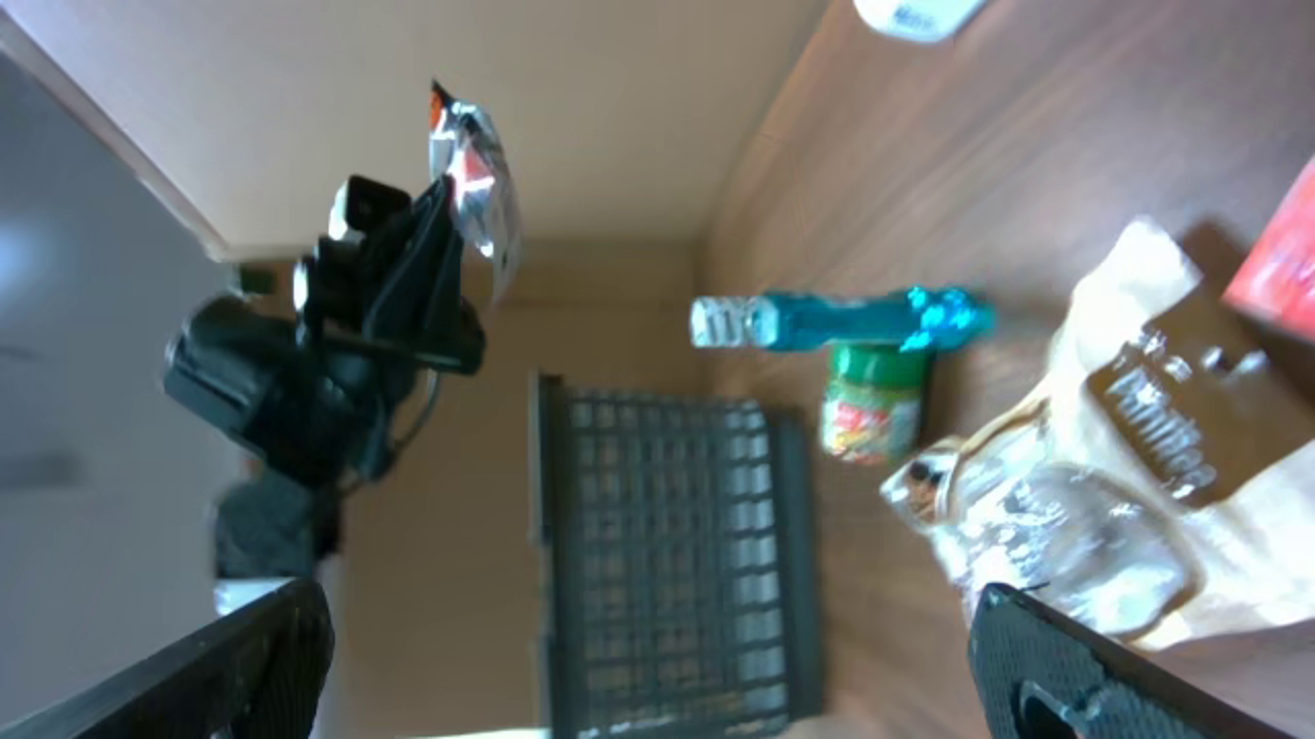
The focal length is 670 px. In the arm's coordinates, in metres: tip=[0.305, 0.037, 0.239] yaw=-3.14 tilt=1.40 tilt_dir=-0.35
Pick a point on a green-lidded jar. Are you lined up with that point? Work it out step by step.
Green-lidded jar: pixel (870, 423)
Where the gripper would land if lowered straight down: right of the picture
Gap right in the picture ≈ -0.328 m
Gap up in the picture ≈ -0.030 m
Picture right, in the arm's axes = (cos(yaw), sin(yaw)) = (cos(-3.14), sin(-3.14)) = (-1.000, -0.002)
Picture up, in the arm's axes = (-sin(yaw), cos(yaw)) = (0.002, -1.000)
Move = gap right · picture right + gap up · picture up = -0.328 · (-1.000, -0.002) + (-0.030) · (0.002, -1.000) = (0.328, 0.031) m
Goal = tip + move = (0.305, 0.037) + (0.328, 0.031) = (0.633, 0.068) m
Distance to move = √(0.328² + 0.031²) = 0.329 m
Lined up (within 0.02 m)? 0.329 ≥ 0.02, so no
